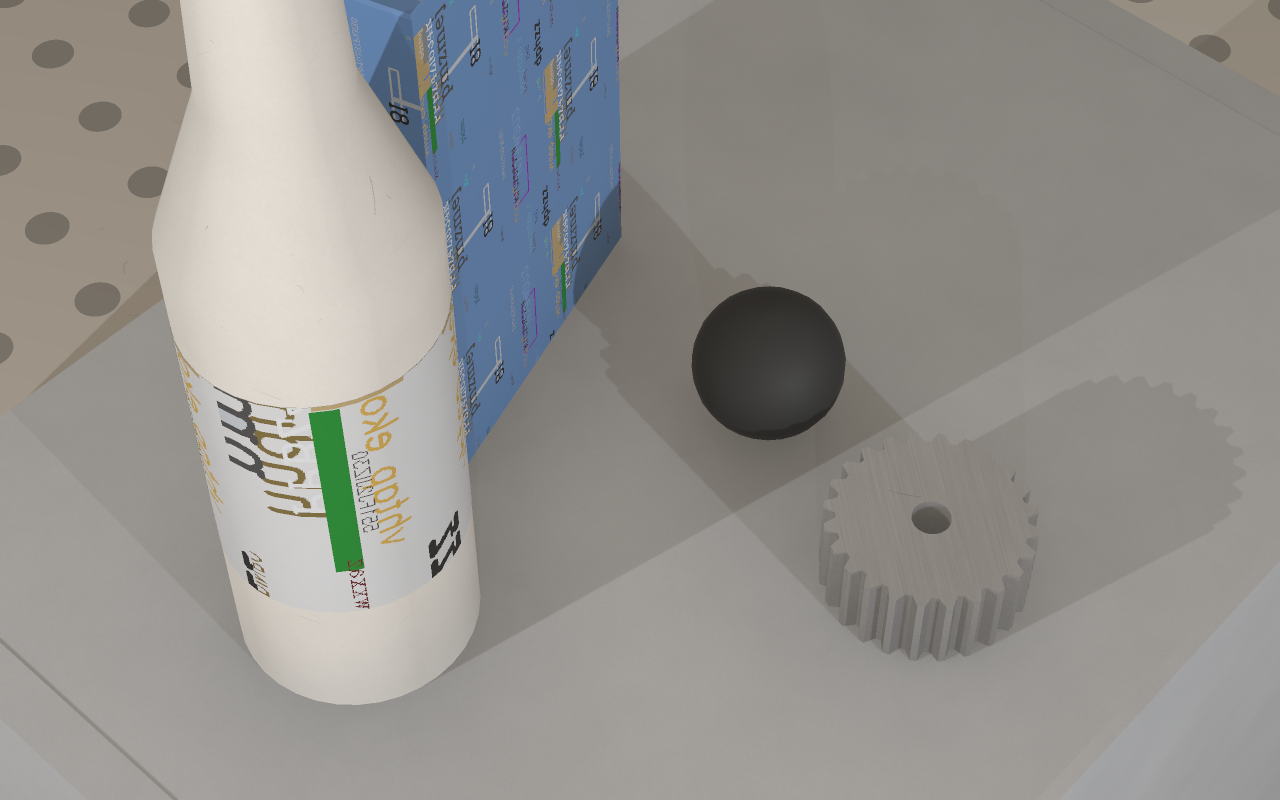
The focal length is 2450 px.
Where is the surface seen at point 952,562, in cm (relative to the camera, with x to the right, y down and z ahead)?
(7.5, 3.9, 59.1)

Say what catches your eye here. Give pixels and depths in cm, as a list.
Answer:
- ball (768, 363): 61.5 cm

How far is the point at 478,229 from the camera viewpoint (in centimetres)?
58.8

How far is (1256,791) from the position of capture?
0.785 m

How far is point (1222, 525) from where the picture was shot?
2.054 ft

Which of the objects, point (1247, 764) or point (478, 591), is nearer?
point (478, 591)

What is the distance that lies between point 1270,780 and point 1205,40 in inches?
18.33

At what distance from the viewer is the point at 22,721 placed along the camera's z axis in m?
0.590

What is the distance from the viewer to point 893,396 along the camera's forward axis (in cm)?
65.3

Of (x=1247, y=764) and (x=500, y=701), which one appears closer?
(x=500, y=701)

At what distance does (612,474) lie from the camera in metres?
0.637

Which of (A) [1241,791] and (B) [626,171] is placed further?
(A) [1241,791]

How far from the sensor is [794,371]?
616 millimetres

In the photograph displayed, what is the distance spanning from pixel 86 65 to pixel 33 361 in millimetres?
180

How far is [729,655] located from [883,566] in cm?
4.5

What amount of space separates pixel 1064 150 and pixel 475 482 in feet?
0.670

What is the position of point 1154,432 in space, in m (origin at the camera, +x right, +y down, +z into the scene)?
(0.135, 0.009, 0.645)

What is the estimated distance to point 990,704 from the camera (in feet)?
1.946
